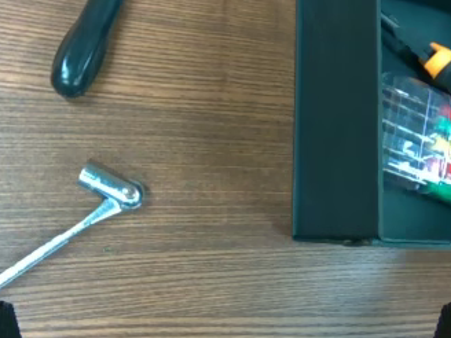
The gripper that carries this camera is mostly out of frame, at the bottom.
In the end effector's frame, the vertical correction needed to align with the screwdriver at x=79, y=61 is 2.1 cm up.
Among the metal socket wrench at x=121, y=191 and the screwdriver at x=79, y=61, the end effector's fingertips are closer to the metal socket wrench.
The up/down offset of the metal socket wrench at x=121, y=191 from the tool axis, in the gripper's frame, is 4.0 cm down.
